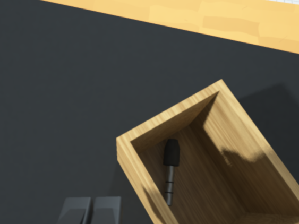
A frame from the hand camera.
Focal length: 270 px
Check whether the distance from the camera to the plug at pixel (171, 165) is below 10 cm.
Nope
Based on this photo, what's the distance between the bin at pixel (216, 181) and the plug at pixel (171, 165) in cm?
The distance separating the bin at pixel (216, 181) and the plug at pixel (171, 165) is roughly 4.0 cm.
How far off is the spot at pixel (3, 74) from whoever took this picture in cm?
Seen from the camera, the spot at pixel (3, 74) lies at a depth of 22.8 cm.
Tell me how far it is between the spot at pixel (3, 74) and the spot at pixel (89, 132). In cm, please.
The real-world distance between the spot at pixel (3, 74) and the spot at pixel (89, 132) is approximately 9.0 cm.
